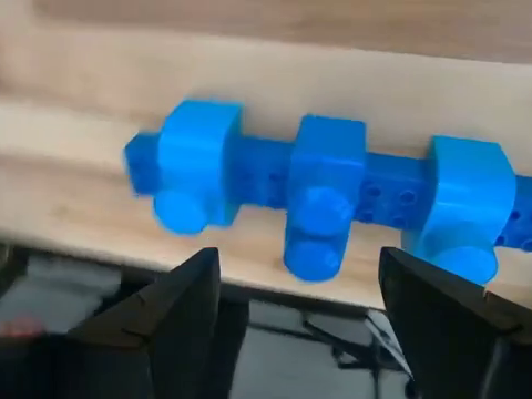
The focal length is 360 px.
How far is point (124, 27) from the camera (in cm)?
16.7
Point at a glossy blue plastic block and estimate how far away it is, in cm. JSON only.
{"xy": [327, 160], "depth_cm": 13.4}
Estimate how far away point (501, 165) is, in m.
0.154
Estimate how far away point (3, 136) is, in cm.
22.8
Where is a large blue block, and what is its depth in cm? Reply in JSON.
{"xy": [466, 212], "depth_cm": 14.5}
